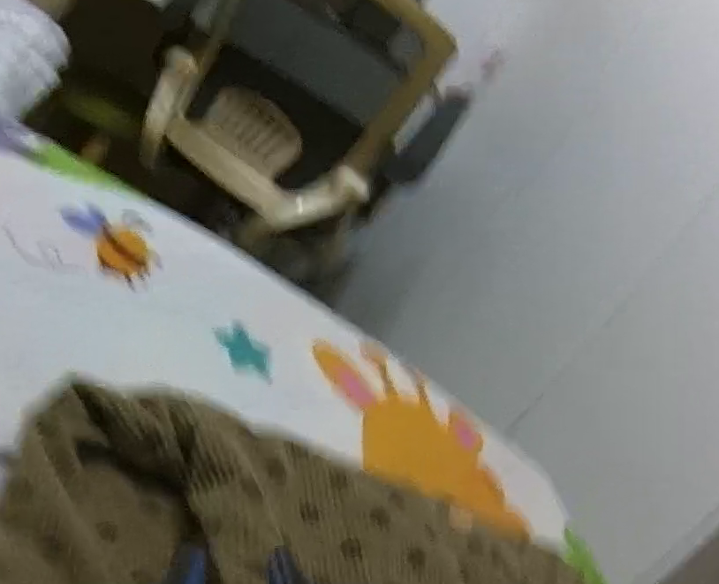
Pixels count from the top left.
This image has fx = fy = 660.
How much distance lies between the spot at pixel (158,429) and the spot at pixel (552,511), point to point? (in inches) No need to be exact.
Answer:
about 17 inches
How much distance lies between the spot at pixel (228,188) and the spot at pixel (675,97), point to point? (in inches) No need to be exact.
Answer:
about 34 inches
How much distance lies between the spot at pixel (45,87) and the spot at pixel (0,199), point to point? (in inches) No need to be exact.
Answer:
about 20 inches
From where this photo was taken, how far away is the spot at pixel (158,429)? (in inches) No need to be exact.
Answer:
about 10 inches
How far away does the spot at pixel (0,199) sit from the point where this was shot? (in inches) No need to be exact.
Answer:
about 14 inches
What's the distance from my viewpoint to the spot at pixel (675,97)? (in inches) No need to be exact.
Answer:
about 45 inches
